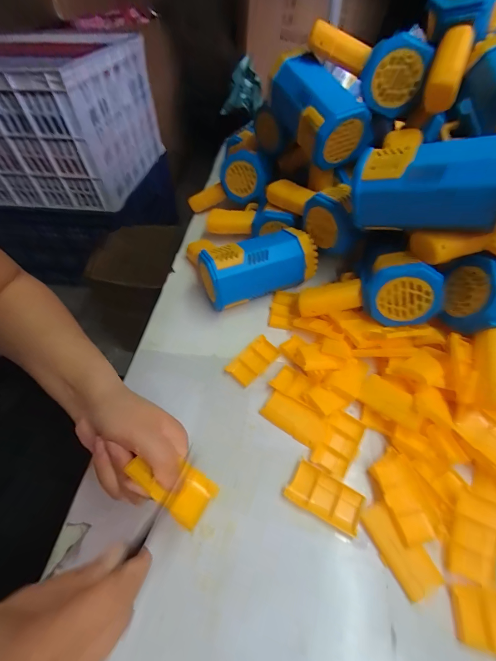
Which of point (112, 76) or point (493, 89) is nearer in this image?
point (493, 89)

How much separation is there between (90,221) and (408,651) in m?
1.450

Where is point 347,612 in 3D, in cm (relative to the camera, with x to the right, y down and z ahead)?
(7.5, 21.0, 22.7)

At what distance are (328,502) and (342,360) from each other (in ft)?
0.466

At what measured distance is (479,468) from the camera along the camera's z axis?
0.277m

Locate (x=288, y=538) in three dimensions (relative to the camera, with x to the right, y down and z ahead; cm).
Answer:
(3.5, 17.6, 25.7)

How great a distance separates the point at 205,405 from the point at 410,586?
0.750ft

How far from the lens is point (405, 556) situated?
24.0 centimetres

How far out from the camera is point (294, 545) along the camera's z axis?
0.253m

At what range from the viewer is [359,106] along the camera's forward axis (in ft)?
1.102

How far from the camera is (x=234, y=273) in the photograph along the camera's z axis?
36.4cm

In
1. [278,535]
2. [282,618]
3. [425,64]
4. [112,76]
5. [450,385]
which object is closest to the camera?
[282,618]

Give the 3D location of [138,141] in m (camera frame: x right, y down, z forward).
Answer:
(-0.448, -0.778, 1.193)

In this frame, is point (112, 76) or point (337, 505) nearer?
point (337, 505)

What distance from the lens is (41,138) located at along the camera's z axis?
935mm

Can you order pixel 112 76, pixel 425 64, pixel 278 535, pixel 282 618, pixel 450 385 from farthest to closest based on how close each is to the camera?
1. pixel 112 76
2. pixel 425 64
3. pixel 450 385
4. pixel 278 535
5. pixel 282 618

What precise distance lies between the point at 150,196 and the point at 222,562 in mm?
1342

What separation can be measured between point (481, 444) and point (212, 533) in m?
0.256

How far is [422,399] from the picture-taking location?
0.960 feet

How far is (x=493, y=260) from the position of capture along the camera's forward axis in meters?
0.293

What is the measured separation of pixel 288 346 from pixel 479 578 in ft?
0.826

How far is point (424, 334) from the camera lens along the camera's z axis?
1.061 ft
